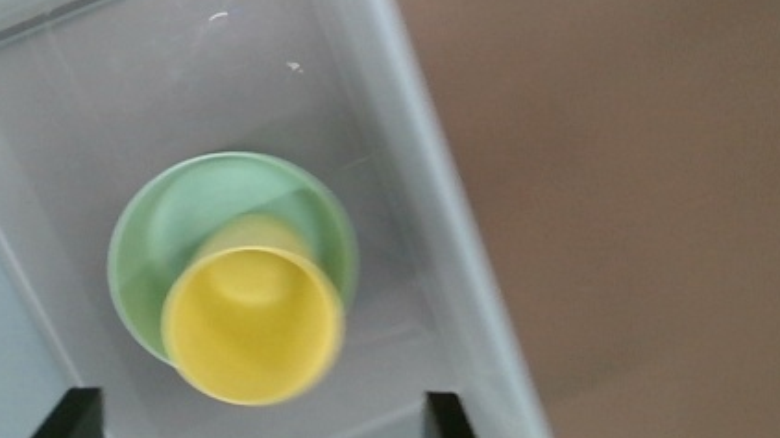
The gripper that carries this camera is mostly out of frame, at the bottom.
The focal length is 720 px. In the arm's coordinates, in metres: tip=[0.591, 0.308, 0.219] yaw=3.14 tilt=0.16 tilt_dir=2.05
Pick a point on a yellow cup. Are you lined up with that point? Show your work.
Yellow cup: pixel (252, 313)
Going straight down, the gripper lands at: (257, 182)
Gap right in the image ~ -0.005 m
Gap up in the image ~ -0.065 m
Image right, in the arm's axes = (cos(yaw), sin(yaw)) = (cos(3.14), sin(3.14)) = (-1.000, 0.002)
Image up, in the arm's axes = (-sin(yaw), cos(yaw)) = (-0.002, -1.000)
Move = gap right * image right + gap up * image up = -0.005 * (-1.000, 0.002) + (-0.065) * (-0.002, -1.000) = (0.005, 0.065) m
Goal = tip + move = (0.591, 0.308) + (0.005, 0.065) = (0.596, 0.373) m
Length of the move = sqrt(0.005**2 + 0.065**2) = 0.065 m
Lined up (within 0.02 m)? 0.065 >= 0.02, so no
